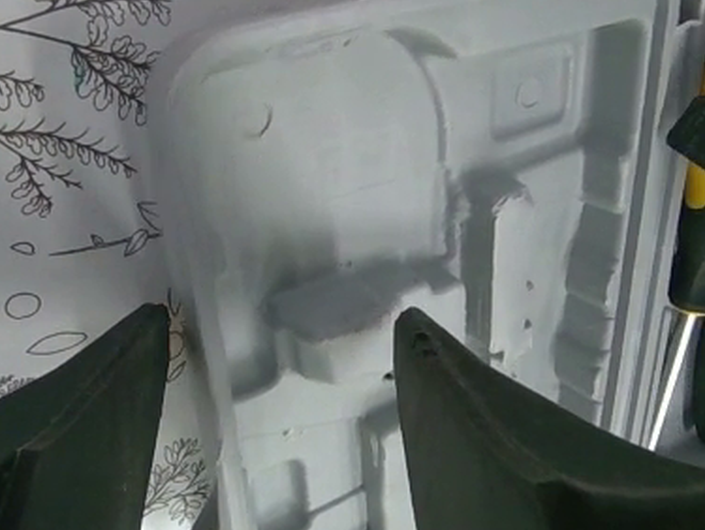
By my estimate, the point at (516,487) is 0.07 m from the camera.
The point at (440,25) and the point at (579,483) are 0.11 m apart.
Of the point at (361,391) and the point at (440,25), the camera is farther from the point at (361,391).
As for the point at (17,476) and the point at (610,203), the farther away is the point at (610,203).
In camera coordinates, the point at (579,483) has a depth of 0.07 m.
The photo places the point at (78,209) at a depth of 0.13 m.
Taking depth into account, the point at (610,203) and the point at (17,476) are 0.16 m apart.
